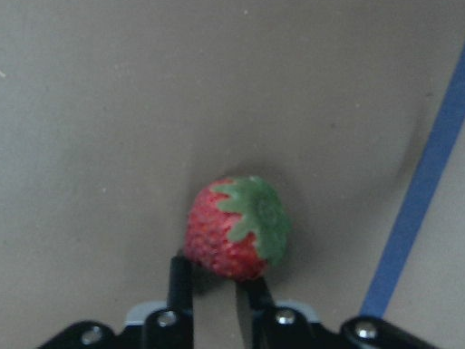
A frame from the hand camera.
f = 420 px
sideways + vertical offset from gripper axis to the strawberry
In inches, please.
0.2in right, 1.2in up
